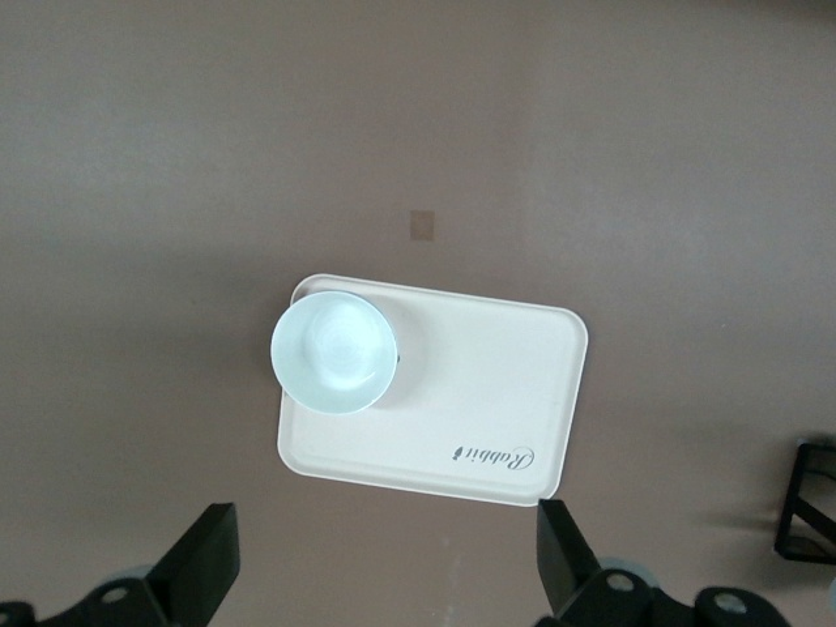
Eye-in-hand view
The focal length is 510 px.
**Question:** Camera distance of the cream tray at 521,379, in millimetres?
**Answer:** 535 millimetres

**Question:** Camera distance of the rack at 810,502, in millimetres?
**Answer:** 550 millimetres

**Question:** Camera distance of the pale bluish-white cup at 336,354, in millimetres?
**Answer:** 520 millimetres

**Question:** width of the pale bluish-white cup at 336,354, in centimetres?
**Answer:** 11.8 centimetres

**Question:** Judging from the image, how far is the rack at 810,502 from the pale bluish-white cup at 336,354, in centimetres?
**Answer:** 54.0 centimetres

